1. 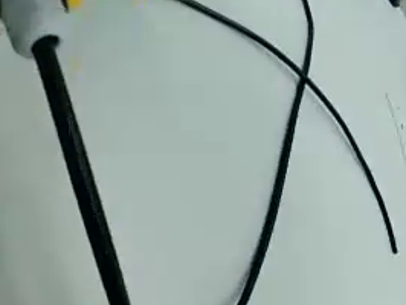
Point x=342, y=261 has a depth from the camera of 286 millimetres.
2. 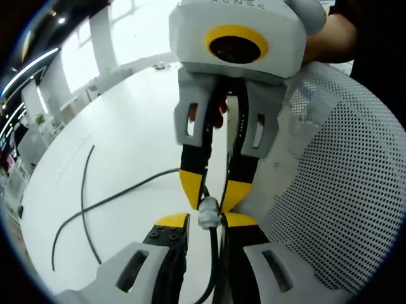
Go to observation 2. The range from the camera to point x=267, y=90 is 83 millimetres.
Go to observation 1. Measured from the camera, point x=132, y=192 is 185 millimetres away.
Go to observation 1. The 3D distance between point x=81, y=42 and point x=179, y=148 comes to 96 millimetres.
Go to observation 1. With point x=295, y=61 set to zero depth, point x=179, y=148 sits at -112 millimetres.
